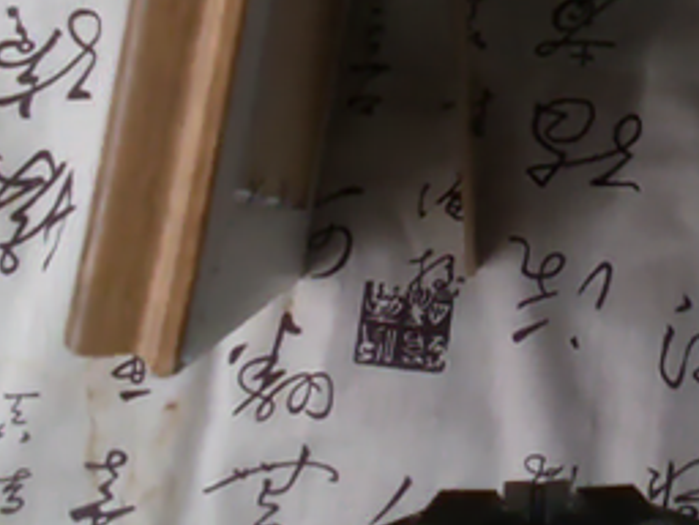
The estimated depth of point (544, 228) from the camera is 42.4 centimetres.
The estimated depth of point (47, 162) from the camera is 44.6 centimetres.
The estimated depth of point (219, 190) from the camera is 18.1 centimetres.
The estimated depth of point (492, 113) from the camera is 42.6 centimetres.
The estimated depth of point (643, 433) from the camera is 42.0 centimetres.
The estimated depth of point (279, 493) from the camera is 44.0 centimetres.
